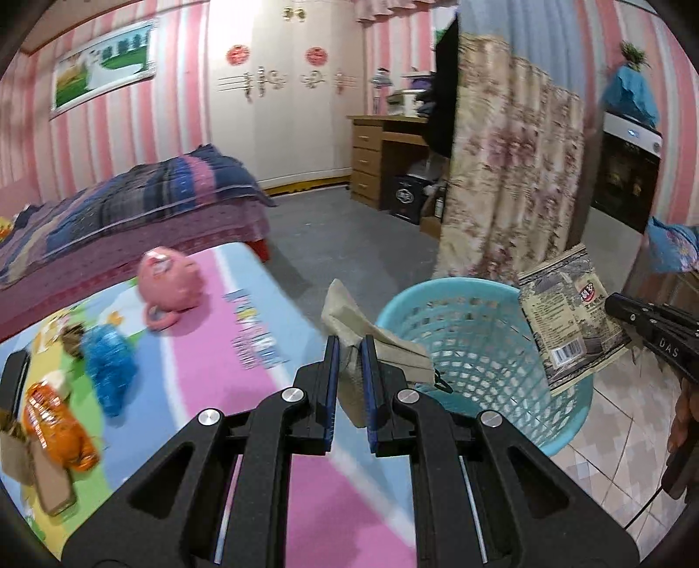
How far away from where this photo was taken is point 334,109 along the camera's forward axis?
230.2 centimetres

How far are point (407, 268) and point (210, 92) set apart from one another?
2100mm

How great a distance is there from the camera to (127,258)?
2.590ft

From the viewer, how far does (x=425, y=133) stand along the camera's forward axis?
1.28 meters

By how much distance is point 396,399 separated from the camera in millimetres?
72

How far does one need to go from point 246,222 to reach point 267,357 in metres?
0.88

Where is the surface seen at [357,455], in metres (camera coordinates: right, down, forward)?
(0.006, 0.132, 0.170)

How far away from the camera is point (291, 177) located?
2.43 m

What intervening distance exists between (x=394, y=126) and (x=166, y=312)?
1.85m

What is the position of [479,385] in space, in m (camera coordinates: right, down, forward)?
(0.215, 0.177, 0.385)

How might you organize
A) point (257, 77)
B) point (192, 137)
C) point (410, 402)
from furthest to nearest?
point (192, 137)
point (257, 77)
point (410, 402)

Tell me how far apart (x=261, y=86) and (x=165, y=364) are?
2461 mm

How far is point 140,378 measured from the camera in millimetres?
208

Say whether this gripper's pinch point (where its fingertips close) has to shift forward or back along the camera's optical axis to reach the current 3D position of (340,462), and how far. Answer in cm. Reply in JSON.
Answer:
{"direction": "forward", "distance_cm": 3.4}

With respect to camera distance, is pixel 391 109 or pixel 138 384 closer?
pixel 138 384

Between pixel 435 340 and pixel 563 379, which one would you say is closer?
pixel 563 379

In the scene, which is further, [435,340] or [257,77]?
[257,77]

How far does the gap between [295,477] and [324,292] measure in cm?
103.5

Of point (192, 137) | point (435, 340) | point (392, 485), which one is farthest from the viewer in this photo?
point (192, 137)

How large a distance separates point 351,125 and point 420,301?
2.69 m

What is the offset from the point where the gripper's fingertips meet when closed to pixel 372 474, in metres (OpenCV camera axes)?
(0.017, 0.106, 0.025)

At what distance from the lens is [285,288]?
1.20 metres

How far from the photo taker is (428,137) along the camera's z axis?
126.4 centimetres

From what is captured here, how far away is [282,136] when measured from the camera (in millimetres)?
2189

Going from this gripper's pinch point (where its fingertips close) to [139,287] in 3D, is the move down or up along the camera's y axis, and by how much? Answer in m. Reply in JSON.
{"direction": "up", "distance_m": 0.023}

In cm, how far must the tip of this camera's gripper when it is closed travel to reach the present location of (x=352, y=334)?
0.7

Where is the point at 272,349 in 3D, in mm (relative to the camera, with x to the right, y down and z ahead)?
(-77, 71, 257)
